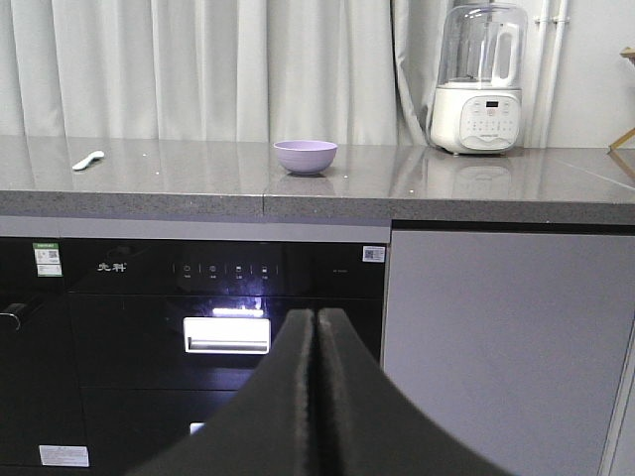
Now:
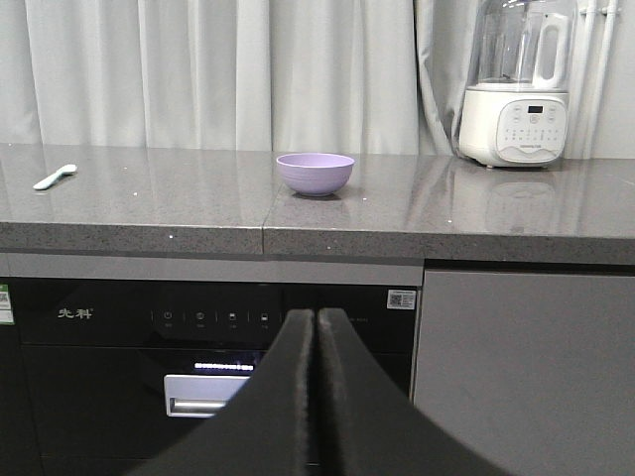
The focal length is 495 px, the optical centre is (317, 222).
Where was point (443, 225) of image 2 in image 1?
[408, 195]
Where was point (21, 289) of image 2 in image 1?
[69, 247]
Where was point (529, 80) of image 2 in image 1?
[489, 80]
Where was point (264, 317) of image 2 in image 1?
[264, 269]
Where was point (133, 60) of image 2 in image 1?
[147, 63]
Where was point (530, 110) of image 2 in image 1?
[487, 105]
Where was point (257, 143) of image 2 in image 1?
[256, 135]
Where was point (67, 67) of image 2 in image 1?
[89, 69]
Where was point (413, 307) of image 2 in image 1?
[383, 260]
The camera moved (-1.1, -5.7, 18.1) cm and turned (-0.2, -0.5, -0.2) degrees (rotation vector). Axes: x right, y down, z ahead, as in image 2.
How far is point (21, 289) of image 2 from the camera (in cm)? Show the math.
In image 1: (69, 247)
Lens distortion: small
Corrected for the turn = (69, 247) rotated by (0.2, 0.5, 0.2) degrees = (74, 244)
Shift in x = 74 − 21 = 53 px
Pixels from centre = 74 − 317 = -243 px
Depth = (focal length × move right − pixels from centre × move ahead) ÷ shift = (495 × (-1.1) − (-243) × 18.1) ÷ 53 = (-544.5 − (-4398.3)) ÷ 53 = 3853.8 ÷ 53 = 72.7 cm
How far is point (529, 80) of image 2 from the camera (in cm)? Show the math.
In image 1: (489, 80)
Lens distortion: small
Corrected for the turn = (489, 80) rotated by (0.2, 0.5, 0.2) degrees = (495, 78)
Shift in x = 495 − 529 = -34 px
Pixels from centre = 495 − 317 = 178 px
Depth = (focal length × move right − pixels from centre × move ahead) ÷ shift = (495 × (-1.1) − 178 × 18.1) ÷ (-34) = (-544.5 − 3221.8) ÷ (-34) = -3766.3 ÷ (-34) = 110.8 cm
